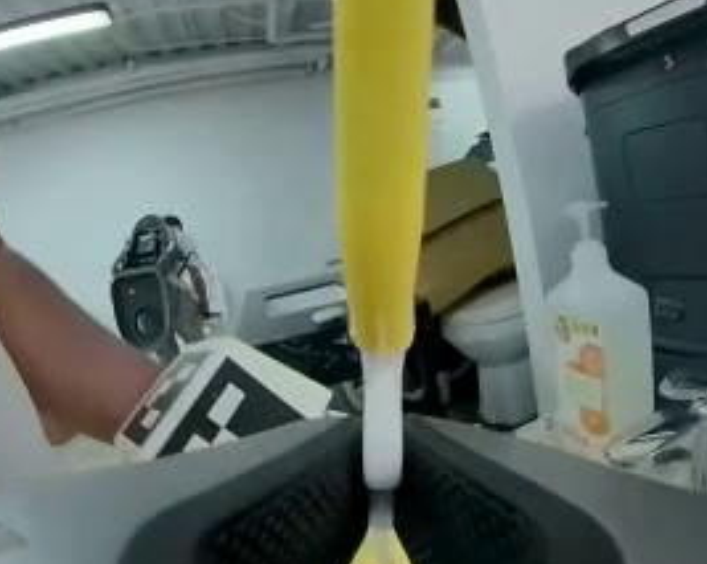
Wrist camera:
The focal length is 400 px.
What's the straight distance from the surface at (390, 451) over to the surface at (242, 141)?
~3.76 meters

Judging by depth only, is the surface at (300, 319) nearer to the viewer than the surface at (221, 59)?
yes

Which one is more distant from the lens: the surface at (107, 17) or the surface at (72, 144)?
the surface at (72, 144)

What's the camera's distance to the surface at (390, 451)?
~0.08 meters

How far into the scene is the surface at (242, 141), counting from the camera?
~3.45 meters

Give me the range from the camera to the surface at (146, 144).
~3.31 meters

